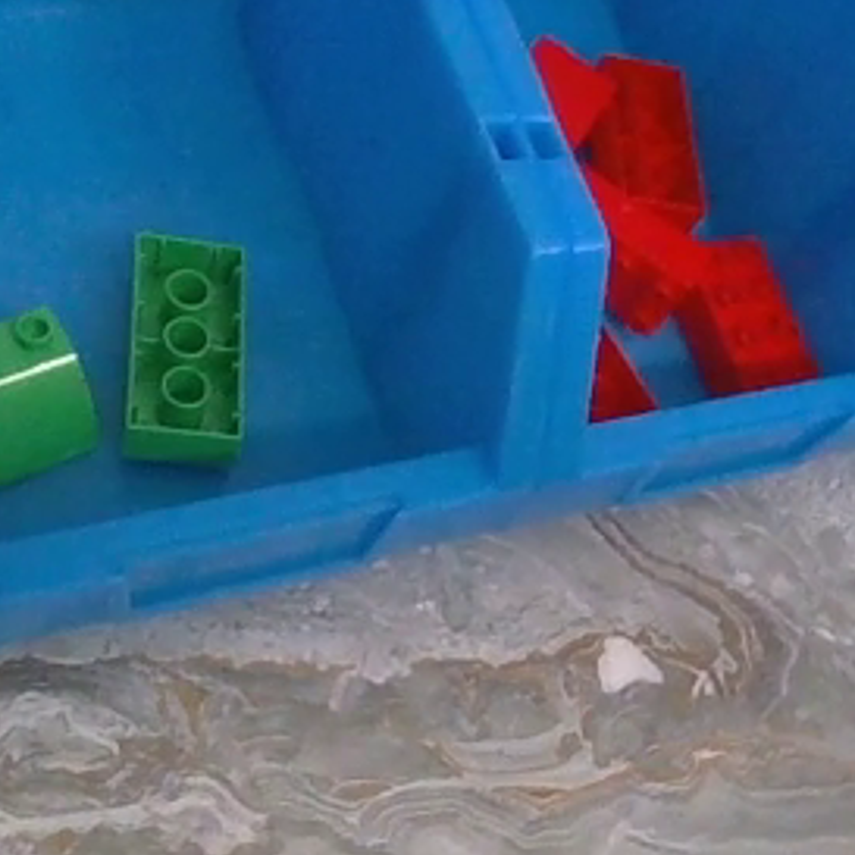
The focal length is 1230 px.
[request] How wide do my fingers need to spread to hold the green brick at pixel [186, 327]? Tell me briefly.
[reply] Looks like 3.2 cm.
